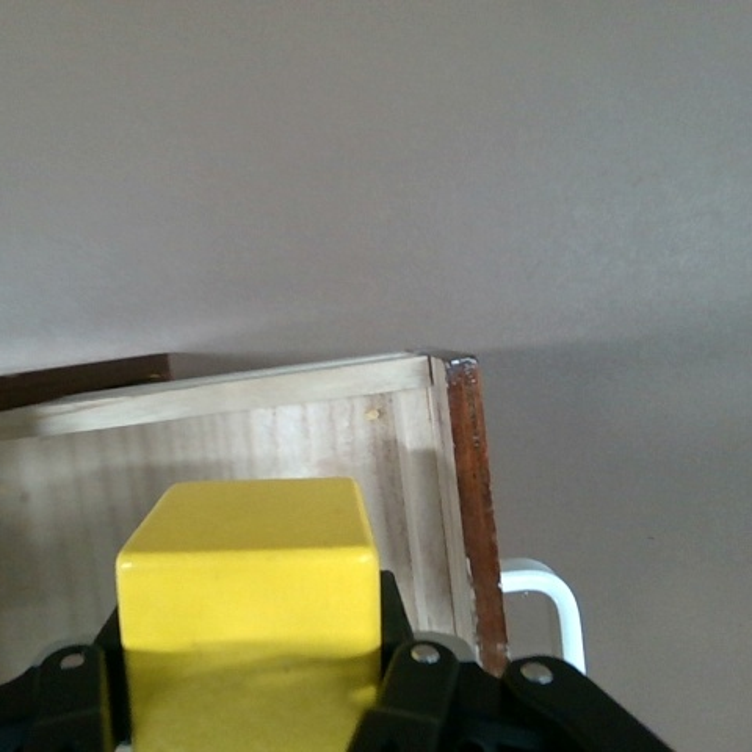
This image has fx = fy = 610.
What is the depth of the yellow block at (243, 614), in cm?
11.5
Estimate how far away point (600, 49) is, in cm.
31.8
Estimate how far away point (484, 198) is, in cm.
33.2
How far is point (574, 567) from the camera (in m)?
0.346
